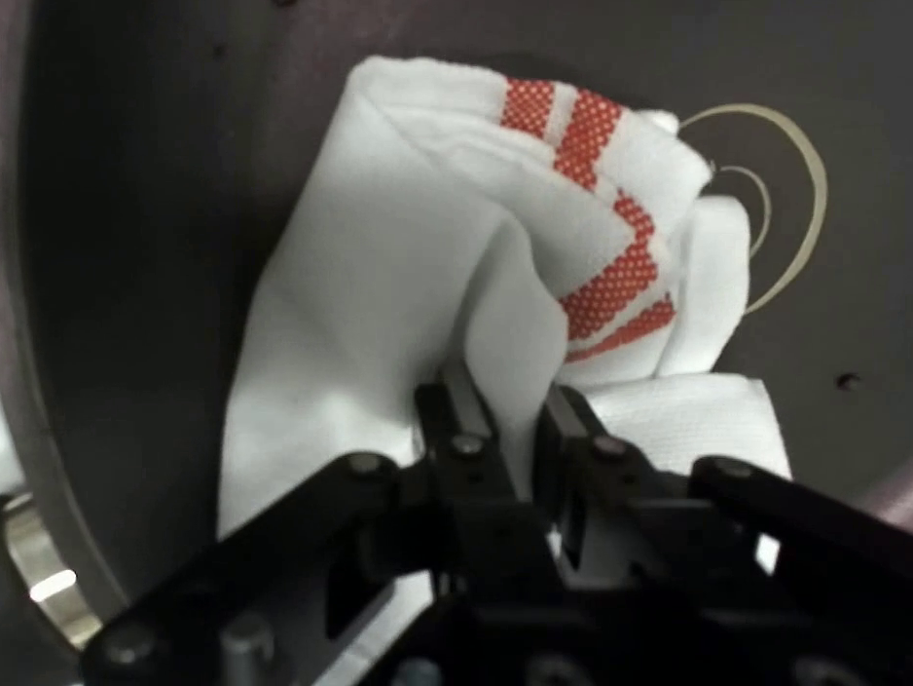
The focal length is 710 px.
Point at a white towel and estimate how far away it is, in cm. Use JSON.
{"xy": [504, 239], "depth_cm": 15.3}
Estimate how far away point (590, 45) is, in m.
0.166
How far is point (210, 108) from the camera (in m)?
0.152
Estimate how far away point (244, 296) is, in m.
0.170
